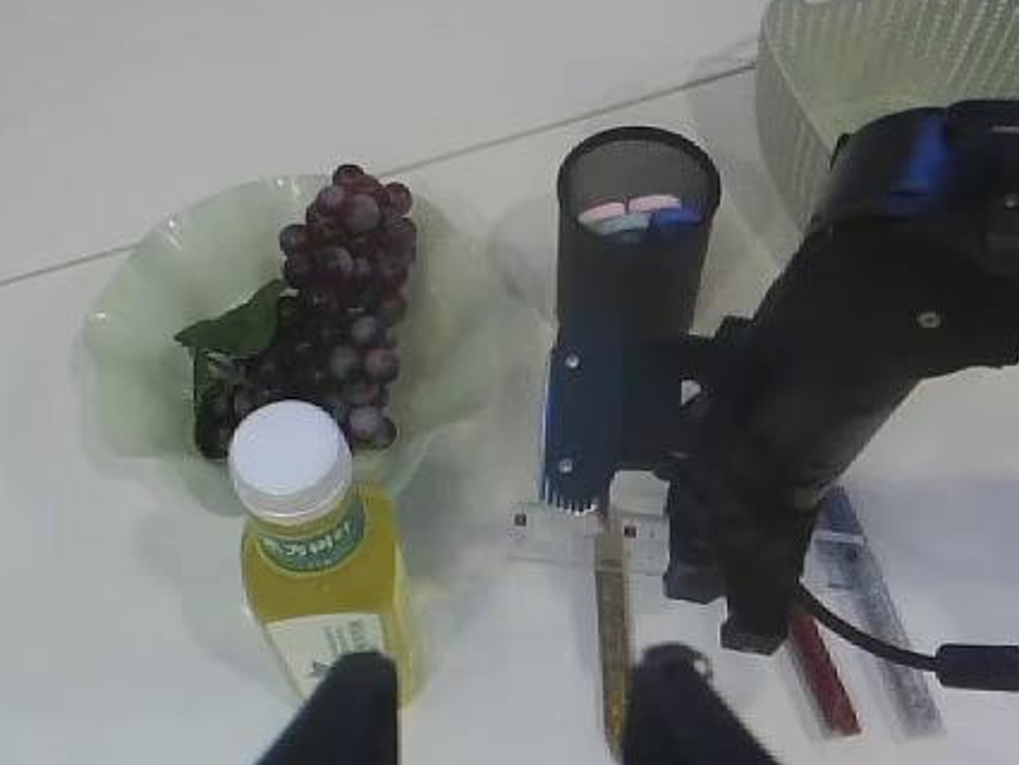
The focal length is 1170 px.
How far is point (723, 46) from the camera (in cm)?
79.7
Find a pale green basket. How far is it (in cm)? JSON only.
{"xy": [936, 37], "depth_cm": 72.7}
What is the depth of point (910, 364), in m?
0.366
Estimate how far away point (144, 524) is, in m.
0.616
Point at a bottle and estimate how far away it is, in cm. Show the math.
Location: (326, 582)
Edges: (242, 570), (395, 542)
Apparent size = sqrt((395 - 242)**2 + (570 - 542)**2) = 156 px
Real size ~ 5.9 cm
Distance = focal length * real size / apparent size = 1170 * 5.9 / 156 = 44.2 cm
